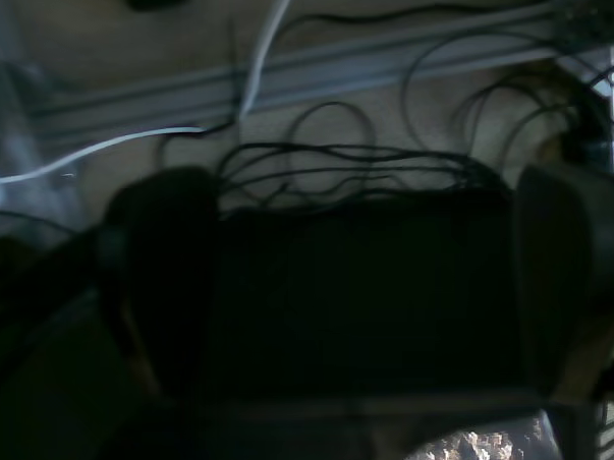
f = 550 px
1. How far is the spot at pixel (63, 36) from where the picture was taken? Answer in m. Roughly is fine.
I'd say 0.54 m.
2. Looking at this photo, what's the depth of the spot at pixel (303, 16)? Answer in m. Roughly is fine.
I'd say 0.50 m.
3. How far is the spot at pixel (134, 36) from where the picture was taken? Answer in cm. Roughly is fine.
I'd say 54 cm.
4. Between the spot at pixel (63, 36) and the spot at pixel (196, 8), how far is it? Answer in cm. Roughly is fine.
About 12 cm, straight-line.
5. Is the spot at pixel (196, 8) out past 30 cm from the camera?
yes
